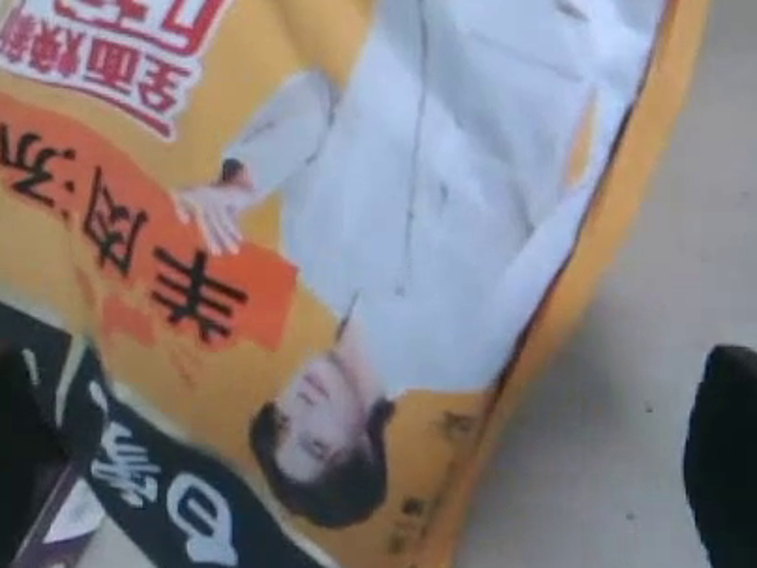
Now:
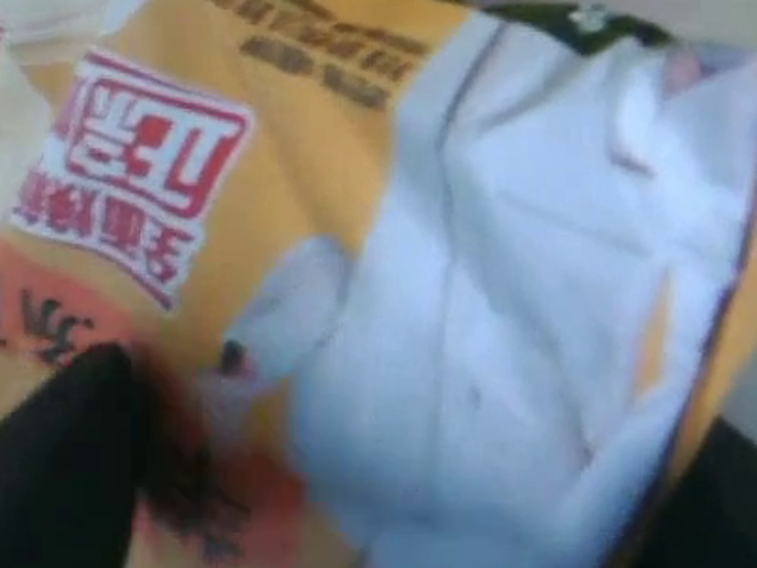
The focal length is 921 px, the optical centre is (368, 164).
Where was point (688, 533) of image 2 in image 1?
on the gripper
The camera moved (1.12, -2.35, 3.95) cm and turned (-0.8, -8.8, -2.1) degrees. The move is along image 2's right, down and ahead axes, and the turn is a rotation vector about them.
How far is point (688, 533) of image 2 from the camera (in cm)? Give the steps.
In image 1: it moves with the camera, so can't triangulate
Estimated depth ≈ 8.6 cm
